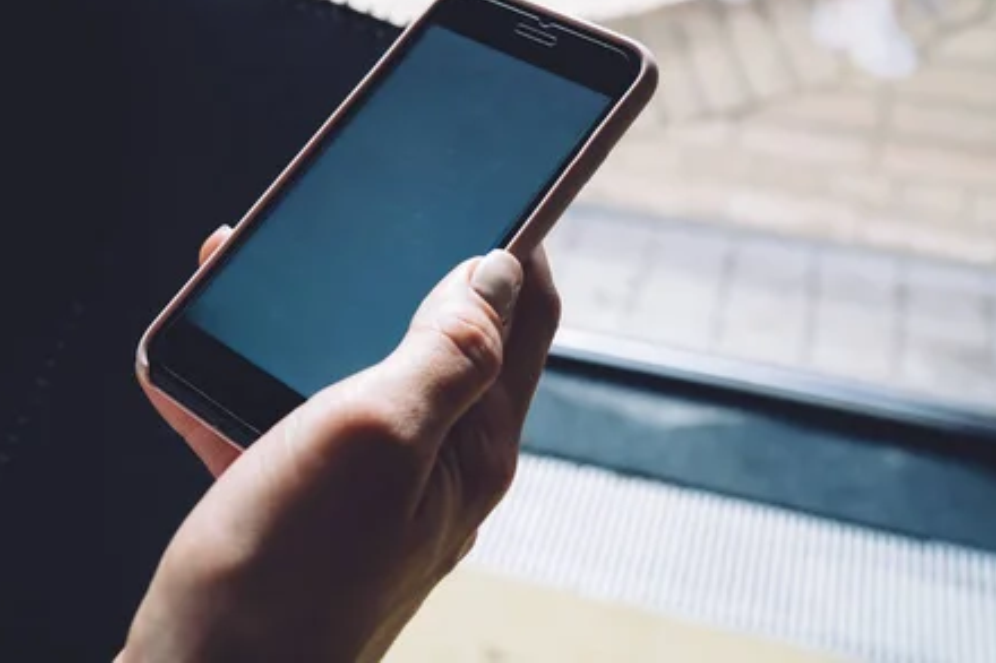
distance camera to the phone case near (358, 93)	495 mm
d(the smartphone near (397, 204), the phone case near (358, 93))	34 mm
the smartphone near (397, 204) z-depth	483 mm
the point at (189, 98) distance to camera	547 mm
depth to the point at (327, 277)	481 mm
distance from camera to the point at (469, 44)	495 mm
